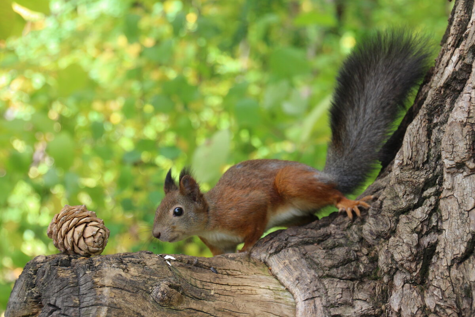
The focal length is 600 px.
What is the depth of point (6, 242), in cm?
95.2
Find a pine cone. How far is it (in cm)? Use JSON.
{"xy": [78, 231], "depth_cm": 57.1}
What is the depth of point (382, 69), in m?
0.730
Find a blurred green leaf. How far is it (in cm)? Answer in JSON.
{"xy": [211, 157], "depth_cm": 82.7}
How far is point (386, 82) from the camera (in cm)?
72.7
